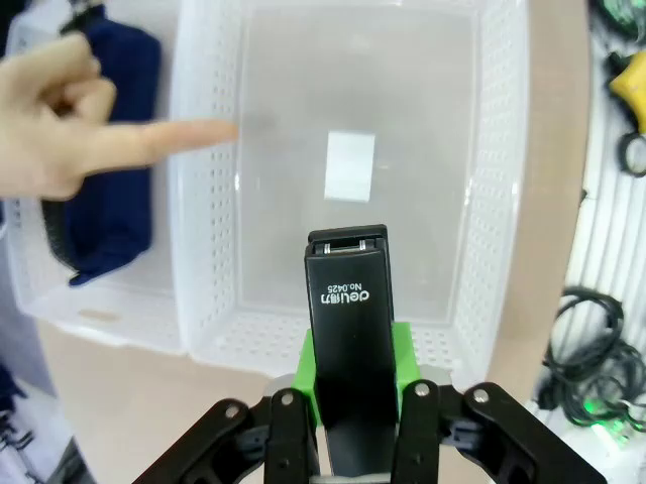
### Please report the distance between the lens and the spot at (603, 184).
Roughly 0.365 m.

### In this photo, does the spot at (16, 334) lie less than 3.3 m from the point the shot was taken from?
yes

### The spot at (595, 334) is how far from the camera?
I'd estimate 0.414 m.

### Could you tell me how far apart the spot at (105, 266) and the spot at (445, 390) really are?
Around 0.279 m, point to point.

